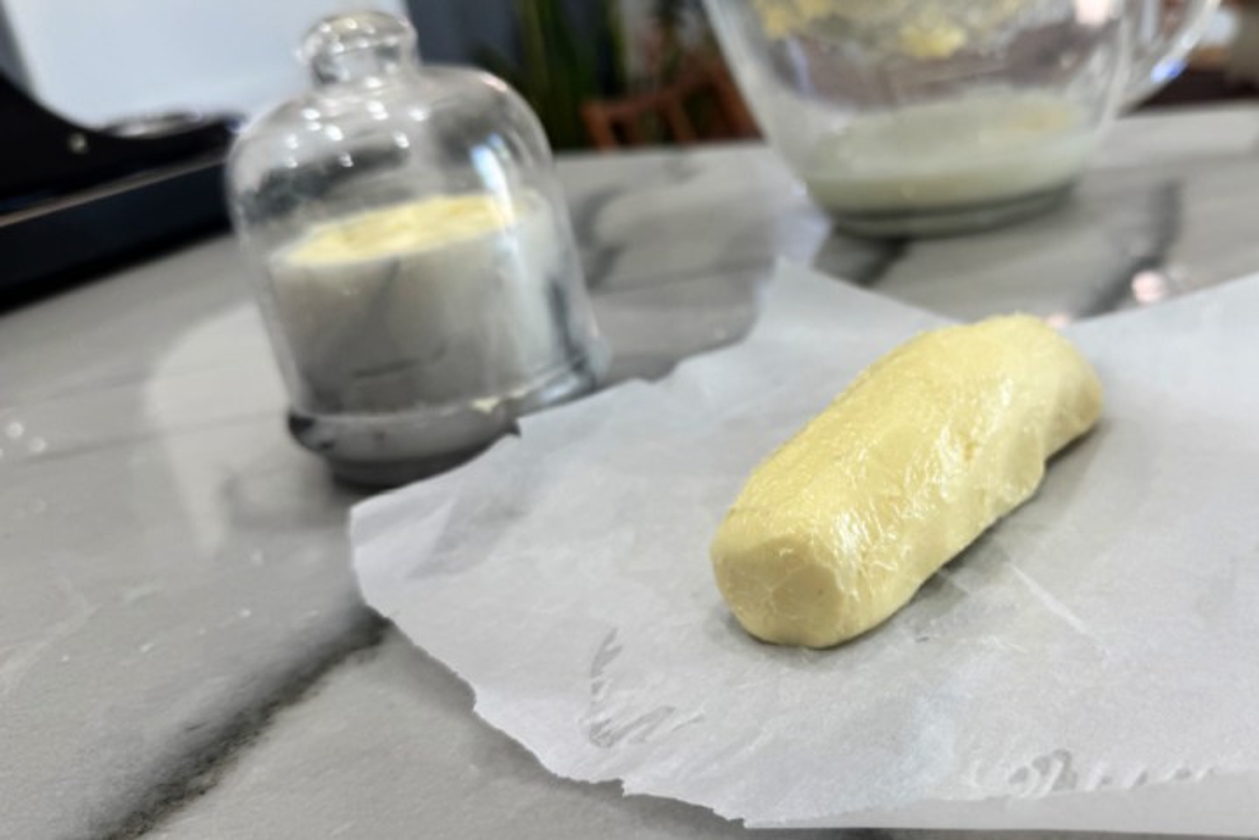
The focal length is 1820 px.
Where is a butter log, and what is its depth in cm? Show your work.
Position in the image: (900, 477)
Edges: (735, 611), (1068, 344)
Apparent span = √((1068 - 735)² + (611 - 344)²) = 427 px
Physical span ≈ 9.4 cm
Distance = focal length × physical span / apparent span = 1820 × 9.4 / 427 = 40.1 cm
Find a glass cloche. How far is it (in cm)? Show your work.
Position in the image: (407, 255)
Edges: (348, 16), (460, 458)
Apparent span = √((460 - 348)² + (458 - 16)²) = 456 px
Physical span ≈ 12.0 cm
Distance = focal length × physical span / apparent span = 1820 × 12.0 / 456 = 47.9 cm
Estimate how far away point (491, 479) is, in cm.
45.2
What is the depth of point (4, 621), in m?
0.432
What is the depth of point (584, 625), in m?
0.393
